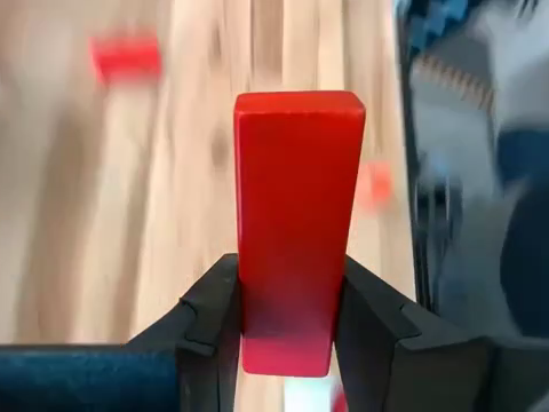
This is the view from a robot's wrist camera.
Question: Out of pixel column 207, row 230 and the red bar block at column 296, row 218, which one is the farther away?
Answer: pixel column 207, row 230

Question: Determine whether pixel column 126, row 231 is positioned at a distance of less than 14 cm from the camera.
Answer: nope

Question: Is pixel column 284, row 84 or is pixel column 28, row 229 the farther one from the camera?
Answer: pixel column 284, row 84

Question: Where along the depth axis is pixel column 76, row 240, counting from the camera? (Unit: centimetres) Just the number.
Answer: 29.5

